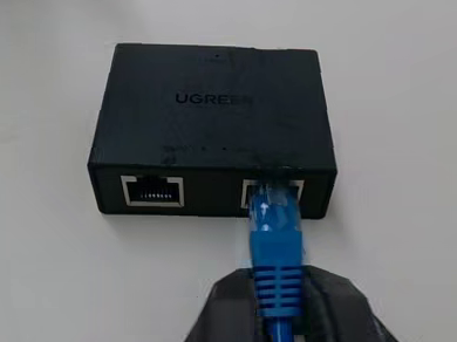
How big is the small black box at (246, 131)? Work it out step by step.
True size ≈ 5.4 cm
Edges: (96, 128), (330, 134)
Apparent size = √((330 - 96)² + (134 - 128)²) = 234 px
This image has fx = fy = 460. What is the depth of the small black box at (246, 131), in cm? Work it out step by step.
Distance = focal length · true size / apparent size = 460 · 5.4 / 234 = 10.6 cm
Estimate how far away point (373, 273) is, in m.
0.11
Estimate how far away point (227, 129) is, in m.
0.11
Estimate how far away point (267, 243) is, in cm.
9.6
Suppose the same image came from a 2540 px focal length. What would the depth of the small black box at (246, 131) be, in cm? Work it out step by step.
Distance = focal length · true size / apparent size = 2540 · 5.4 / 234 = 58.6 cm
